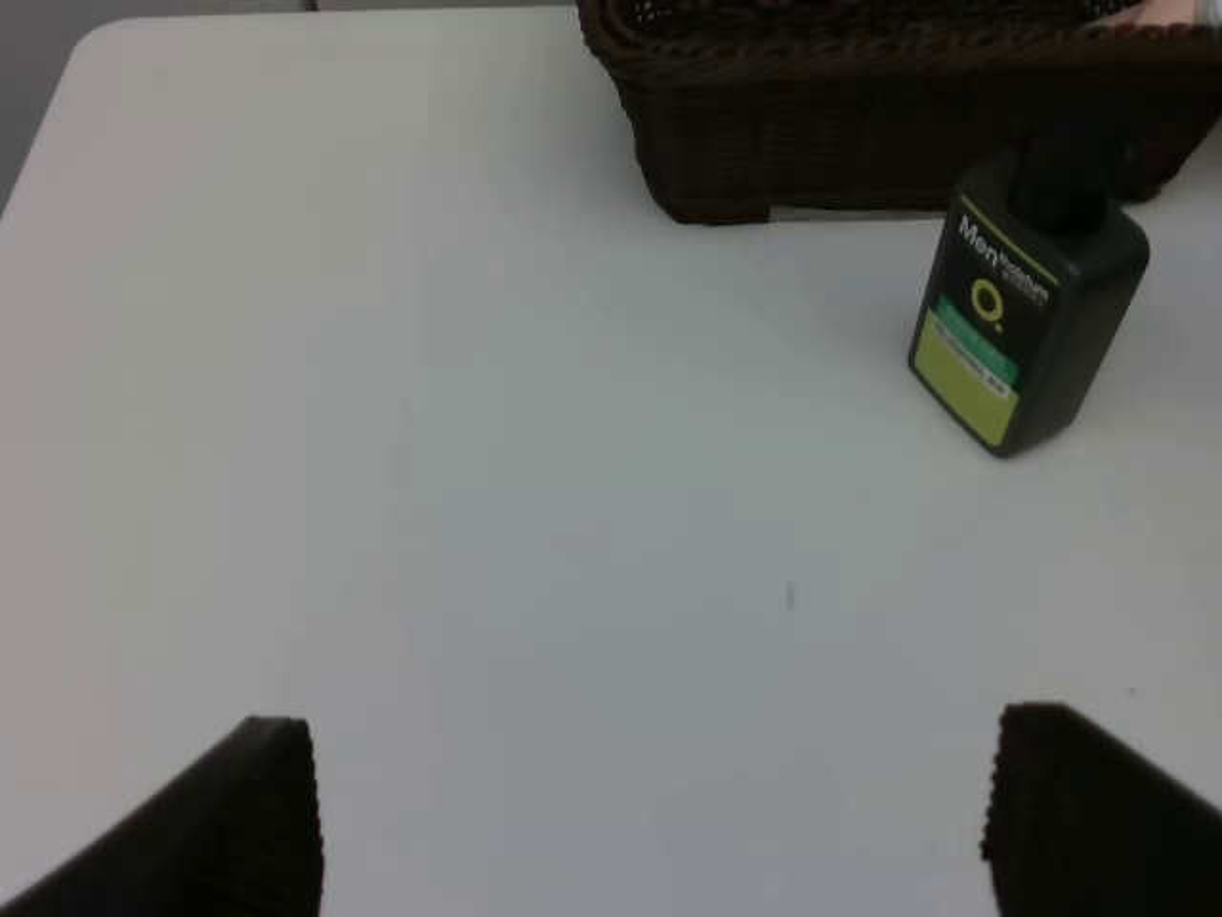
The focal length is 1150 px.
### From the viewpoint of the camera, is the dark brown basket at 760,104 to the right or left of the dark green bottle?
left

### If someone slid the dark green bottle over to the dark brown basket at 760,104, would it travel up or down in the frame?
up

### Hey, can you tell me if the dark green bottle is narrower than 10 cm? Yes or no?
yes

